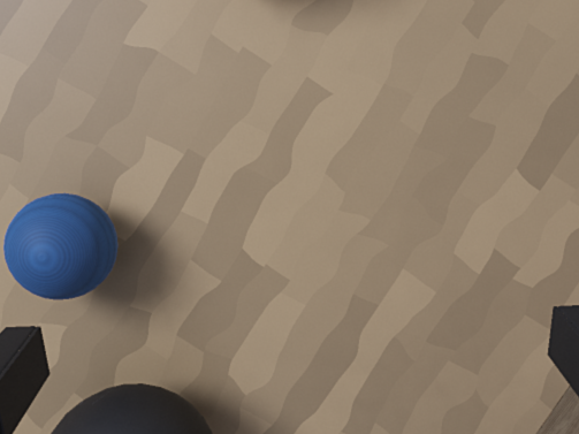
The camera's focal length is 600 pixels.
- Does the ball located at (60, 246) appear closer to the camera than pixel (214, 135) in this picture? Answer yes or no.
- yes
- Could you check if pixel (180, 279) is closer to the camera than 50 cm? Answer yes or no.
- yes
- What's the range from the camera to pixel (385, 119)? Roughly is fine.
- 24 cm
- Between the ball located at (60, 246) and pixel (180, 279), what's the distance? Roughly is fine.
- 6 cm
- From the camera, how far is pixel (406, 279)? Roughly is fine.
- 25 cm
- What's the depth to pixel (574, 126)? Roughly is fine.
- 24 cm
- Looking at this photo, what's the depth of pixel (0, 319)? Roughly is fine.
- 25 cm
